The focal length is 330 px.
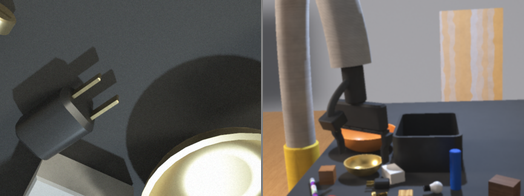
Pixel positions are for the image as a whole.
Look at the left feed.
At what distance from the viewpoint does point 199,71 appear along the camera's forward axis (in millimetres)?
149

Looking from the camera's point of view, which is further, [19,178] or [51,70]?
[19,178]

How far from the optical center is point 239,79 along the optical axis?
0.493 feet

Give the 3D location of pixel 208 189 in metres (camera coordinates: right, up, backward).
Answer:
(0.041, -0.047, -0.172)

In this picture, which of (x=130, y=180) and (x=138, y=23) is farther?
(x=130, y=180)

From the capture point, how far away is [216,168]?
0.166m

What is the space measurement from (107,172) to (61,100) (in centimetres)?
5.4

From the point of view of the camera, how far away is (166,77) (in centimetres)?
15.0

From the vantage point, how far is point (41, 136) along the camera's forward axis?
14.4cm

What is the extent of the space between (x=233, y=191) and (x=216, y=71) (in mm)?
67

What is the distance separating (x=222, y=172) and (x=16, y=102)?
10.7 centimetres

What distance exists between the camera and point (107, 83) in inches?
5.99

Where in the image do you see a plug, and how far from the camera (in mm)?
(60,120), 141 mm

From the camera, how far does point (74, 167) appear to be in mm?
165

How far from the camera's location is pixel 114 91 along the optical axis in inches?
6.05

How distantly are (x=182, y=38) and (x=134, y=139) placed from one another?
0.055 metres

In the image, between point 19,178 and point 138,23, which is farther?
point 19,178

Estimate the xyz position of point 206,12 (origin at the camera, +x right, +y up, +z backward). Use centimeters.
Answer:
(3.1, 3.6, -13.8)

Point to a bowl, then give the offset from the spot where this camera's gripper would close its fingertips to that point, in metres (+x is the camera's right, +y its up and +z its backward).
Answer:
(230, 166), offset (0.051, -0.012, -0.068)
